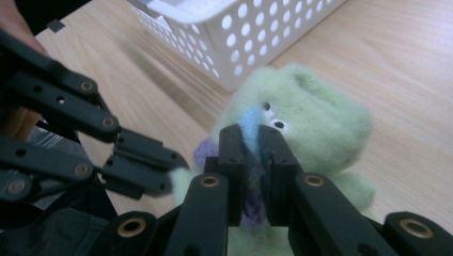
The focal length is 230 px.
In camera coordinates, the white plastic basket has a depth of 17.0 centimeters.
